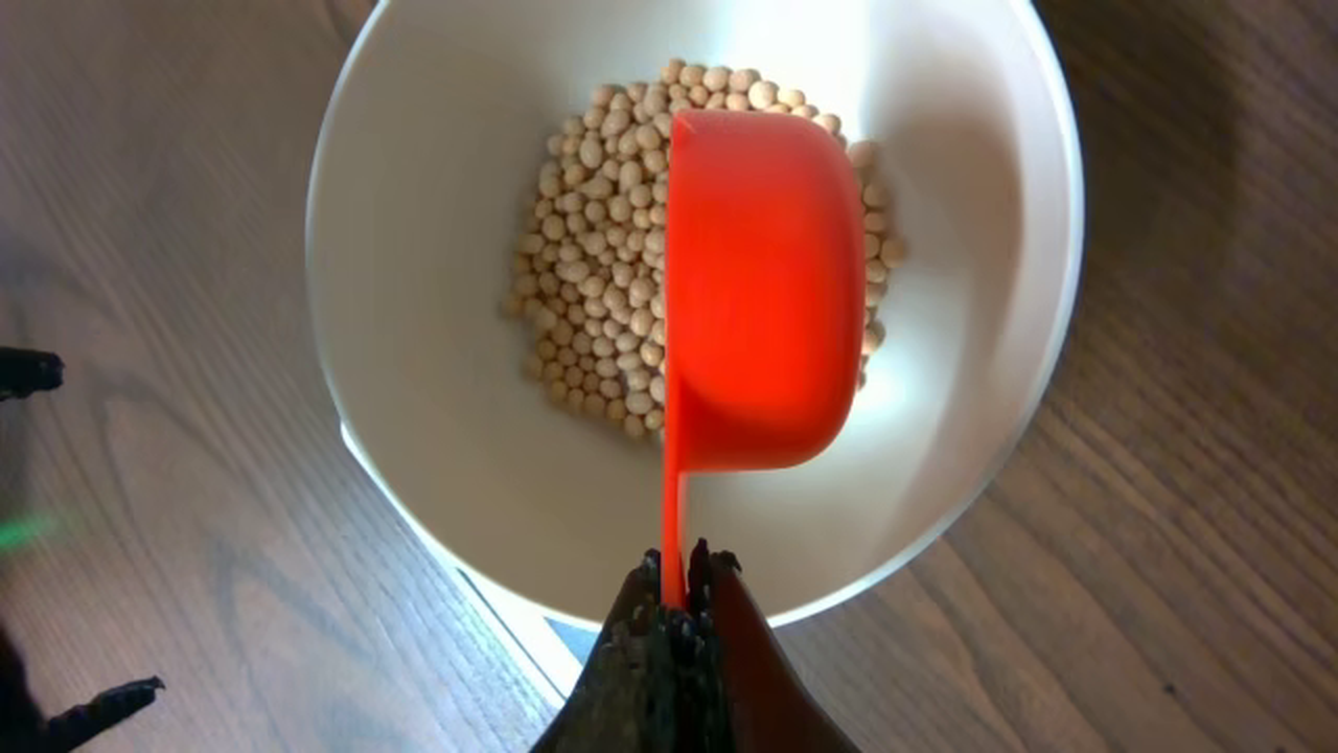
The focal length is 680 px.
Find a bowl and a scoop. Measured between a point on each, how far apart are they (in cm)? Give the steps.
Bowl: pixel (523, 488), depth: about 18.2 cm
Scoop: pixel (764, 229), depth: about 8.9 cm
Offset across the image: about 7.1 cm
Depth offset = 18.2 - 8.9 = 9.3 cm
Straight-line distance = sqrt(offset across the image^2 + depth offset^2) = sqrt(7.1^2 + 9.3^2) = 11.7 cm
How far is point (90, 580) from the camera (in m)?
0.346
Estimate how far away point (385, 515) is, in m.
0.287
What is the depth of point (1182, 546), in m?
0.201
